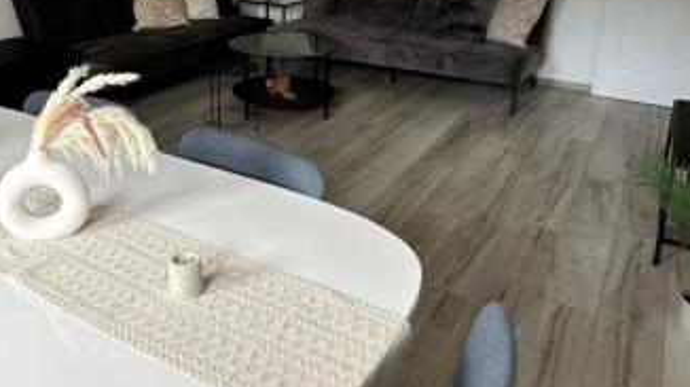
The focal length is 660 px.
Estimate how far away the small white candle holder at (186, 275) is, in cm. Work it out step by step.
Edge pixels: (186, 251), (186, 300)
True span ≈ 8.6 cm
Span in the image = 300 - 251 = 49 px
Distance from the camera = focal length · true span / span in the image = 660 · 8.6 / 49 = 115.8 cm
